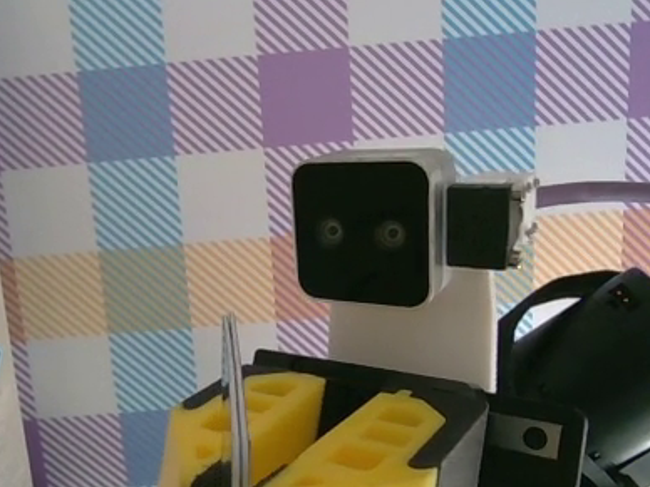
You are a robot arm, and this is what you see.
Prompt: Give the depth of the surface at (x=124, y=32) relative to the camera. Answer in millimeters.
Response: about 632 mm

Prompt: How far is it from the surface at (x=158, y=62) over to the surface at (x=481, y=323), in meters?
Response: about 0.533 m

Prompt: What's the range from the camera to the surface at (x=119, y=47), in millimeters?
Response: about 633 mm

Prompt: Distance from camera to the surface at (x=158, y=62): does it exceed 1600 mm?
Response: no

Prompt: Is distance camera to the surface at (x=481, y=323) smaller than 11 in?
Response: yes

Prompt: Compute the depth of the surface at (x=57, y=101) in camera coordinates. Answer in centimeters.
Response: about 63.0 cm

